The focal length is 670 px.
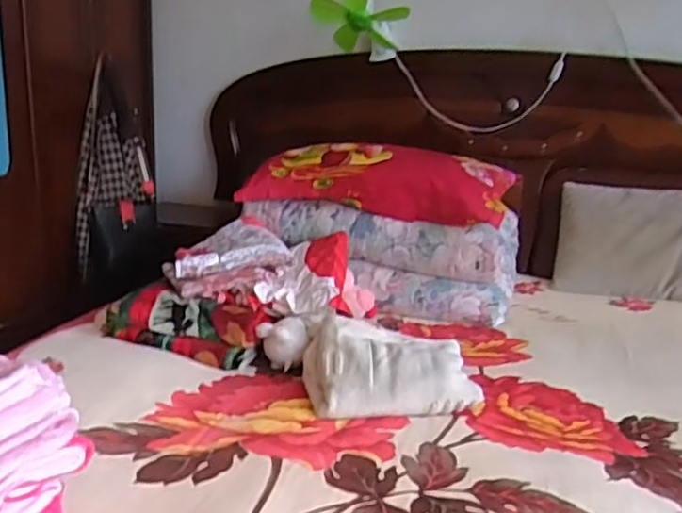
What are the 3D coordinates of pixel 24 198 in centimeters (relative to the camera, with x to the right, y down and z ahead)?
(-89.5, -16.3, 188.8)

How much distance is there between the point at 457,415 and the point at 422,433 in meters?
0.095

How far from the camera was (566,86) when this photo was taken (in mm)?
1858

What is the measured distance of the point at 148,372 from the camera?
1.265 m

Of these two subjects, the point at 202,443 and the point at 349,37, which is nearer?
the point at 202,443

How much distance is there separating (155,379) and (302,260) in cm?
42.0

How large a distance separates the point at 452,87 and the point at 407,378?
107.7cm

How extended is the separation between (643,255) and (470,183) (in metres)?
0.543

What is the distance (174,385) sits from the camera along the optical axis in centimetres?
123.4

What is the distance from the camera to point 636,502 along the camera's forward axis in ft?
3.125

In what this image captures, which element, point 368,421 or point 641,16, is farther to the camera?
point 641,16

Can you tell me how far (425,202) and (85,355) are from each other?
80.6 centimetres

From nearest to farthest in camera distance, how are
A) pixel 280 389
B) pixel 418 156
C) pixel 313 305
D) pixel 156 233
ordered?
pixel 280 389 < pixel 313 305 < pixel 418 156 < pixel 156 233

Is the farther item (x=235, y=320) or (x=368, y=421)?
(x=235, y=320)

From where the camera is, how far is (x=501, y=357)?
1.375 meters

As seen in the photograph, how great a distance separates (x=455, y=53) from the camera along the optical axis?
192.2cm

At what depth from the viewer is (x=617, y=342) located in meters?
1.479

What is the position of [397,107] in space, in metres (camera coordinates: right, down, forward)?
(0.175, -0.456, 2.056)

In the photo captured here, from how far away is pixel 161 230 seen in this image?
2.183m

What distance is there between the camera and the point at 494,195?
1.553 m

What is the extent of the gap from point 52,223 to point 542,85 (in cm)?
147.6

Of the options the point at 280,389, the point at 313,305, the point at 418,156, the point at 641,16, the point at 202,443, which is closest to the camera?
the point at 202,443

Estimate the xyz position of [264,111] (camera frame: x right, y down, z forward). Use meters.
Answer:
(-0.258, -0.487, 2.250)
